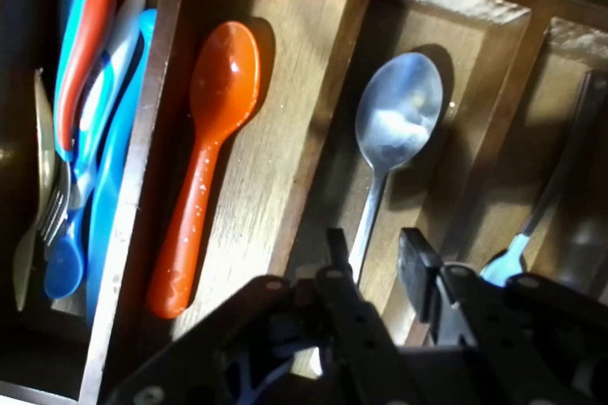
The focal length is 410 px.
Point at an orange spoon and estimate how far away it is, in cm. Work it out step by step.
Position in the image: (224, 84)
Opposite edges: (180, 315), (239, 22)
Size in the image = sqrt((239 - 180)^2 + (315 - 22)^2) = 299 px
Real size ≈ 15.6 cm
Distance from the camera = focal length * real size / size in the image = 410 * 15.6 / 299 = 21.4 cm
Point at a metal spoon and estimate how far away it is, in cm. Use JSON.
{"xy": [399, 107], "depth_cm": 19.9}
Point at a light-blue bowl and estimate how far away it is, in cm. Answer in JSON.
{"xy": [508, 260], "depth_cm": 22.5}
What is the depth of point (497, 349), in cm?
8.7
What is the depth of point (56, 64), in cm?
19.6
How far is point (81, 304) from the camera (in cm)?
23.4
